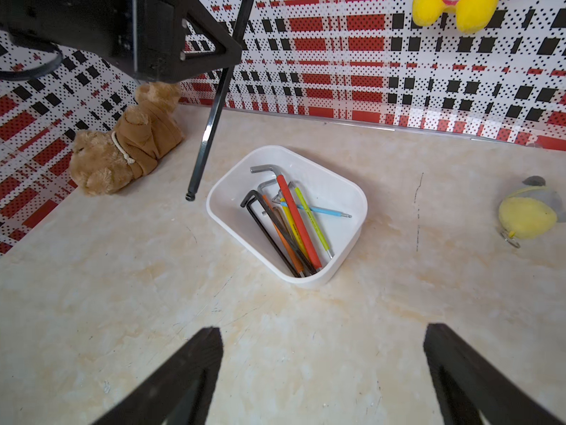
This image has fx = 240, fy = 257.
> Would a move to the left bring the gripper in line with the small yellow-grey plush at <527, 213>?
no
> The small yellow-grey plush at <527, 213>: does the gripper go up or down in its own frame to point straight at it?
down
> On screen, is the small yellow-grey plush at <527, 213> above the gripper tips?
yes
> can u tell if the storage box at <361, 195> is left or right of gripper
right
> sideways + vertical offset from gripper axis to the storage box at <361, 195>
right 2.4 inches and down 2.2 inches
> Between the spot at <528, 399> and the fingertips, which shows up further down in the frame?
the spot at <528, 399>
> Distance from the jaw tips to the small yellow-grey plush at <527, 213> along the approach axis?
8.6 inches
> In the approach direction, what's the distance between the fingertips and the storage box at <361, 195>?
10.7 inches
